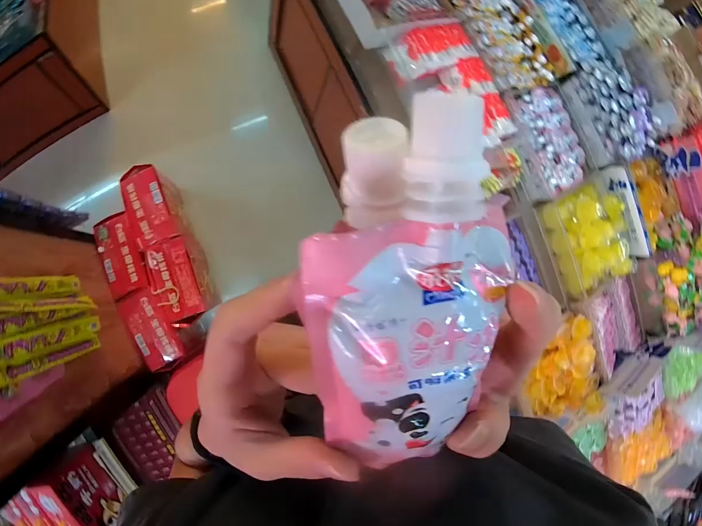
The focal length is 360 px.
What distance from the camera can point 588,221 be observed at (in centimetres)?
80.8

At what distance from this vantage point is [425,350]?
0.09 meters

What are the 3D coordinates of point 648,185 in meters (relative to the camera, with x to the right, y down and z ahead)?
(0.867, -0.202, 0.757)

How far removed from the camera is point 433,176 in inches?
2.77

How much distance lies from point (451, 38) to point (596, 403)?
3.672 feet

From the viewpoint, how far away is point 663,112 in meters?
0.69

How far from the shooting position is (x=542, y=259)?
92.7 cm

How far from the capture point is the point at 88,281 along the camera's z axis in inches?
37.06

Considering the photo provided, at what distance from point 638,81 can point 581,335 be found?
0.85 meters

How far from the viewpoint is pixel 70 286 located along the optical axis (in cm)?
67.8

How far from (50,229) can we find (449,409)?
129.8cm

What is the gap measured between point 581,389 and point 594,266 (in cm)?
36.0

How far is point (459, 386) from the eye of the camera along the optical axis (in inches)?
3.78

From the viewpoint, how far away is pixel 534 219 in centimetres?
89.7

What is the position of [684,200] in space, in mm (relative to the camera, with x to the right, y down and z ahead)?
(1083, -168, 764)

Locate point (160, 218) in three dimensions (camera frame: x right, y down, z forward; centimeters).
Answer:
(-62.7, -12.9, 104.1)
